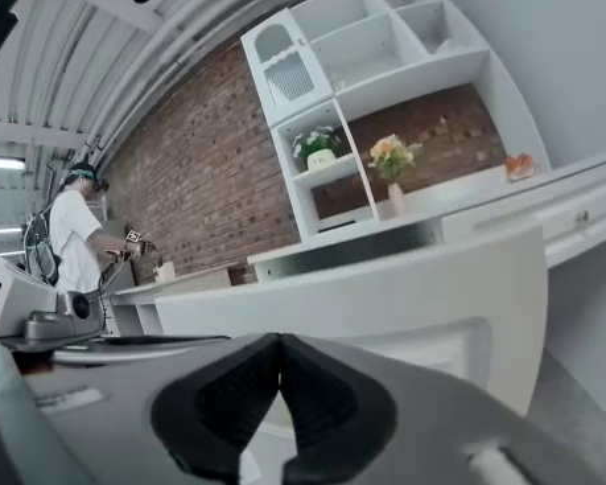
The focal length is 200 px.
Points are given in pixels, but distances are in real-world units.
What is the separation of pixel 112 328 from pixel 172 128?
1.753 m

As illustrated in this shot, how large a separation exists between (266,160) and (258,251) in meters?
0.568

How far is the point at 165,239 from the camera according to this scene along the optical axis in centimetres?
153.1

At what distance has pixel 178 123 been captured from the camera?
136.2 centimetres

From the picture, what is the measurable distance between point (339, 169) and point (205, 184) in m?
1.025

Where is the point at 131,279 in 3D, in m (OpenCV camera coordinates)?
(-1.813, 0.425, 1.668)

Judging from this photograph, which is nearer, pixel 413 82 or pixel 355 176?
pixel 413 82

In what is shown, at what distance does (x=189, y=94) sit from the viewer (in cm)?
130.4

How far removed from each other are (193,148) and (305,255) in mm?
1478

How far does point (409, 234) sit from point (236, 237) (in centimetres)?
112.2

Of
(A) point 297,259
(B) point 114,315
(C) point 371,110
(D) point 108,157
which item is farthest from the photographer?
(D) point 108,157

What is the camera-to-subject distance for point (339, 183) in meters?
1.004

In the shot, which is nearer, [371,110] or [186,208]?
[371,110]

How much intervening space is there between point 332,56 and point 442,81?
1.757ft

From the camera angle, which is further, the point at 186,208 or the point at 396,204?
the point at 186,208

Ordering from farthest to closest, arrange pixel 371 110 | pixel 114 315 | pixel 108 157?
pixel 108 157 → pixel 114 315 → pixel 371 110

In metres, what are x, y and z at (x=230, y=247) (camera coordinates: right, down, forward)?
(-0.490, 0.039, 1.290)

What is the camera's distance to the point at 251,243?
1230mm

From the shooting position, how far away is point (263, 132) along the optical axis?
1123 mm

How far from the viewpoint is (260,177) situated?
116.2 cm

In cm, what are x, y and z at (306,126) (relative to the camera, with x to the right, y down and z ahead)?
(2.6, -50.7, 79.2)

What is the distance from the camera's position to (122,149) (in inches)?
69.56

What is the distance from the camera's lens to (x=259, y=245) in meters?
1.213
